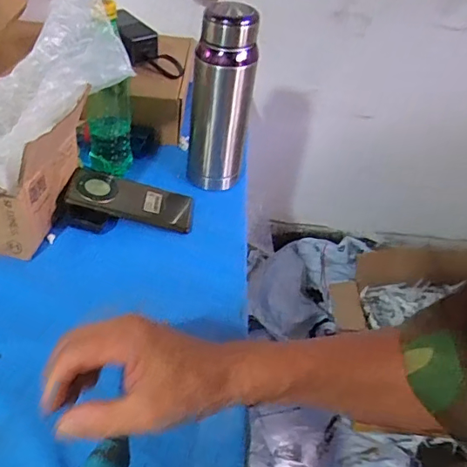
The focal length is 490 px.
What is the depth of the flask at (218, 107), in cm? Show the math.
Endpoints: (234, 1), (207, 190)
True span ≈ 25.4 cm
Span in the image = √((234 - 207)² + (190 - 1)²) = 191 px
Distance from the camera = focal length × true span / span in the image = 490 × 25.4 / 191 = 65.2 cm
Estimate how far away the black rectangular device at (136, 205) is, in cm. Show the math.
Endpoints: (67, 185), (192, 219)
True span ≈ 17.2 cm
Span in the image = √((192 - 67)² + (219 - 185)²) = 130 px
Distance from the camera = focal length × true span / span in the image = 490 × 17.2 / 130 = 64.8 cm
